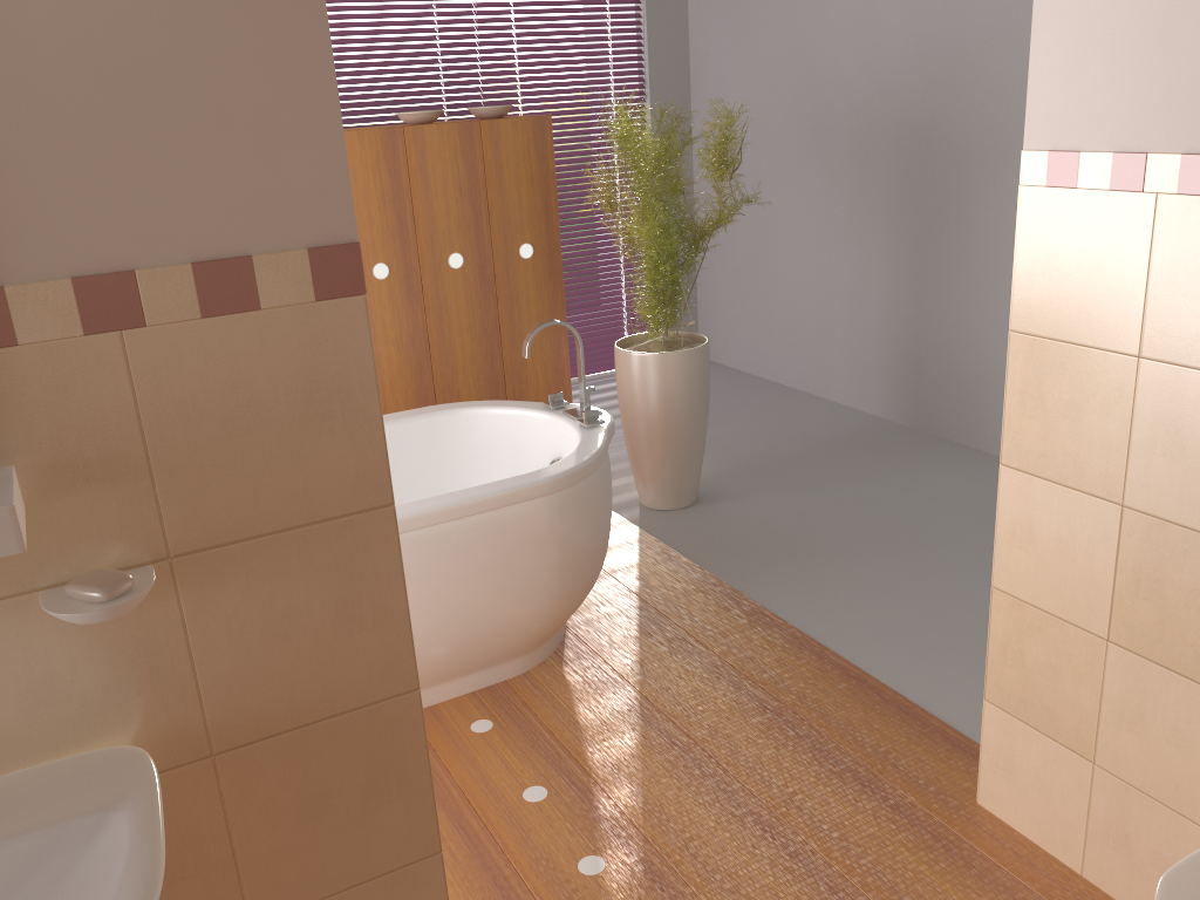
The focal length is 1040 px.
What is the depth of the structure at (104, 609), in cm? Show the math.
Edge pixels: (39, 603), (154, 580)
Real size ≈ 12.6 cm
Size in pixels = √((154 − 39)² + (603 − 580)²) = 117 px
Depth = focal length × real size ÷ size in pixels = 1040 × 12.6 ÷ 117 = 112.0 cm
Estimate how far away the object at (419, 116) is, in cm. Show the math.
Edge pixels: (397, 116), (442, 112)
Real size ≈ 16.0 cm
Size in pixels = √((442 − 397)² + (116 − 112)²) = 45 px
Depth = focal length × real size ÷ size in pixels = 1040 × 16.0 ÷ 45 = 369.8 cm
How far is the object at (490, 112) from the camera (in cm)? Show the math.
Edge pixels: (468, 109), (512, 107)
Real size ≈ 16.0 cm
Size in pixels = √((512 − 468)² + (109 − 107)²) = 44 px
Depth = focal length × real size ÷ size in pixels = 1040 × 16.0 ÷ 44 = 378.2 cm
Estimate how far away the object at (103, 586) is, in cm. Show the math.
Edge pixels: (65, 592), (133, 579)
Real size ≈ 7.4 cm
Size in pixels = √((133 − 65)² + (592 − 579)²) = 69 px
Depth = focal length × real size ÷ size in pixels = 1040 × 7.4 ÷ 69 = 111.5 cm
